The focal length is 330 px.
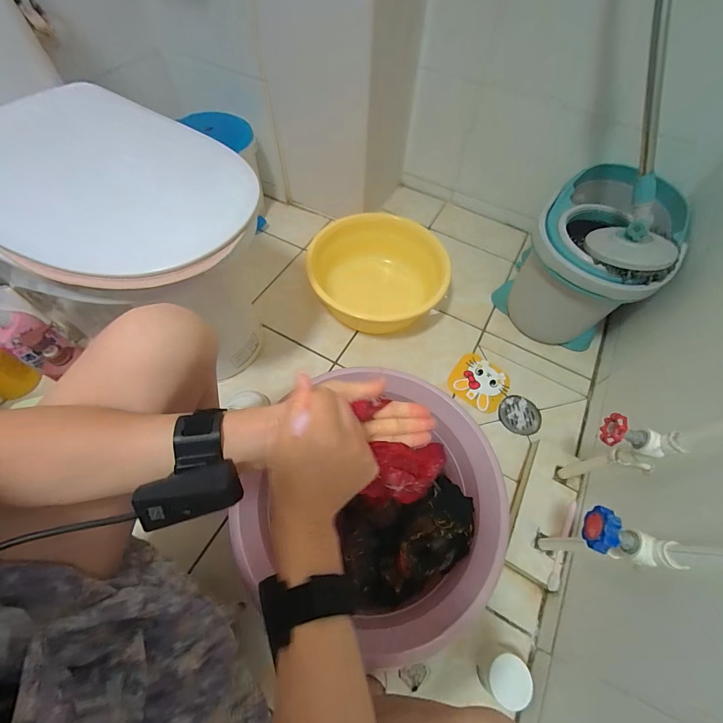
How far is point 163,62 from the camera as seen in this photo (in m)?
0.93

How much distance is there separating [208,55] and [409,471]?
121.7 cm

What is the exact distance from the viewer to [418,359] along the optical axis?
0.93m

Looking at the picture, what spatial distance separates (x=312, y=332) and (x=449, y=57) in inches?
37.15

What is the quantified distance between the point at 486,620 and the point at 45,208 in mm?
1142

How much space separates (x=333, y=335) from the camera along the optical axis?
3.104 ft

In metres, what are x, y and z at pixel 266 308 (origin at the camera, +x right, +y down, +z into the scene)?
(-0.274, -0.154, 0.965)

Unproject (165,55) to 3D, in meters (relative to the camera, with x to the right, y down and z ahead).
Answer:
(-0.538, -0.838, 0.913)

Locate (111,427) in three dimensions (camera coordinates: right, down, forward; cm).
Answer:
(-20.1, 5.3, 26.8)

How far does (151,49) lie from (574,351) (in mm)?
1413

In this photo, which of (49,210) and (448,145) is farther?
(448,145)

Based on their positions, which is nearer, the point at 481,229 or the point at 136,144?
the point at 136,144

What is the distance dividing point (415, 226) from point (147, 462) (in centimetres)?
88.0

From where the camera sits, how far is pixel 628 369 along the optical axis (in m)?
0.86

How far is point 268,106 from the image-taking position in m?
1.05

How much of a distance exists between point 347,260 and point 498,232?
598mm

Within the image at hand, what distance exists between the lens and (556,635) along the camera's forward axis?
0.58 m

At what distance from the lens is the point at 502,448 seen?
2.596ft

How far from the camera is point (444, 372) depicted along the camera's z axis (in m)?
0.90

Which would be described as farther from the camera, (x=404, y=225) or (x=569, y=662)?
(x=404, y=225)

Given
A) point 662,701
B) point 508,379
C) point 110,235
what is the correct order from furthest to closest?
1. point 508,379
2. point 110,235
3. point 662,701

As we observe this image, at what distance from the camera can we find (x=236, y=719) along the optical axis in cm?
43.1

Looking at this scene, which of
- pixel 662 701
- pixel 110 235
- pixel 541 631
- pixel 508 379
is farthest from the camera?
pixel 508 379
